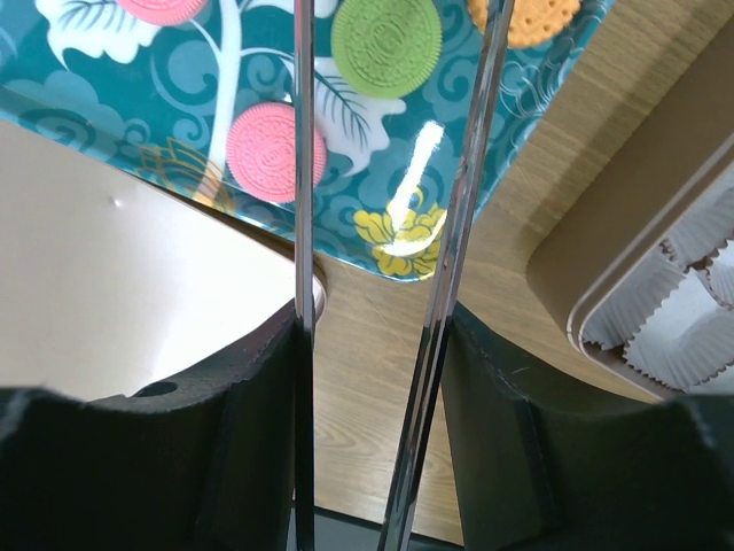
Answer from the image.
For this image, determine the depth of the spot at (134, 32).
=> Depth: 18.3cm.
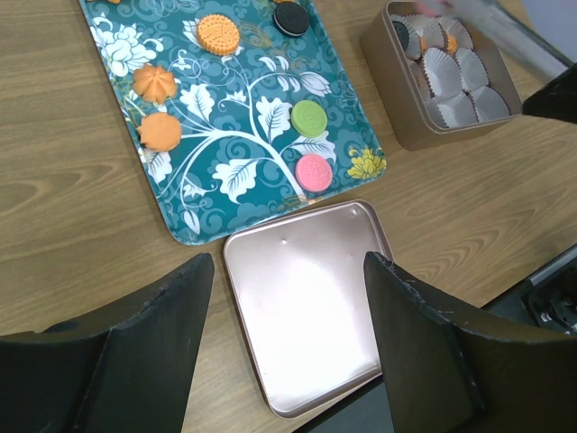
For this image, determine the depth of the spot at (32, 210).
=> Depth: 29.8cm.
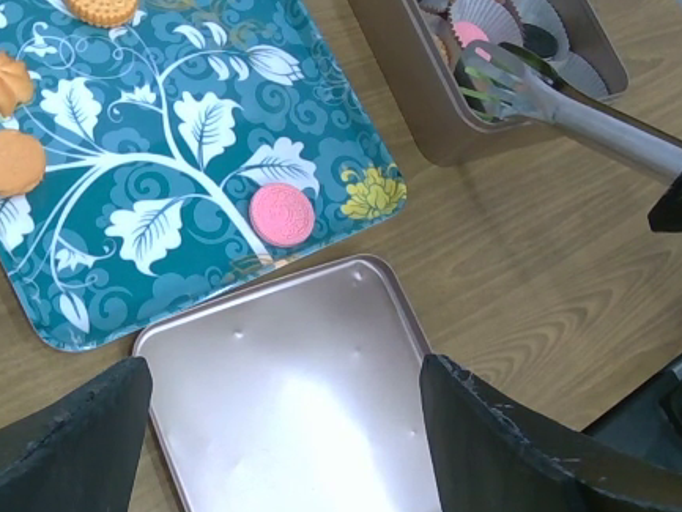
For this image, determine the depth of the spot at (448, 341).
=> Depth: 43.2cm.
